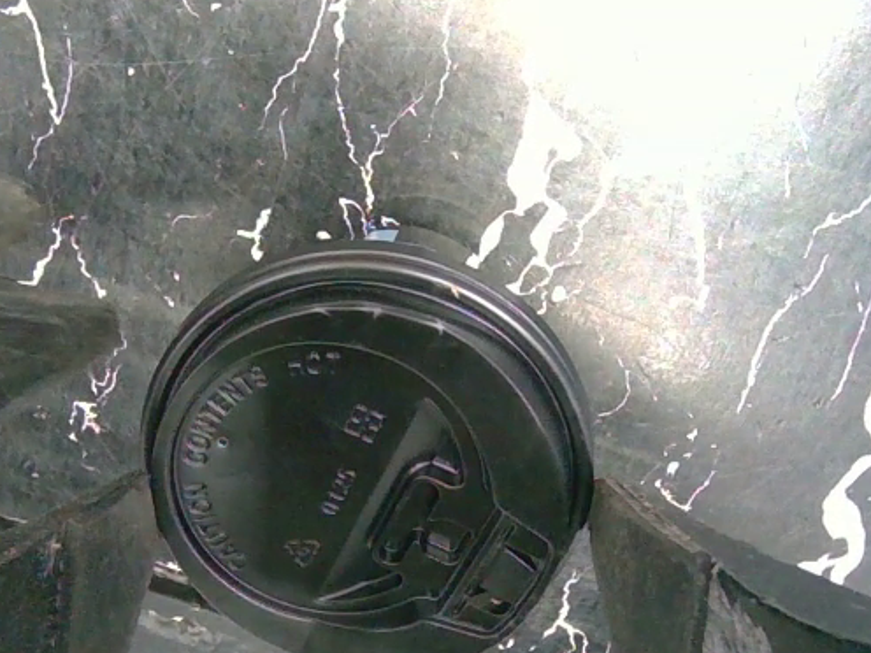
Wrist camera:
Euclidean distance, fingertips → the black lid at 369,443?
roughly 1.6 cm
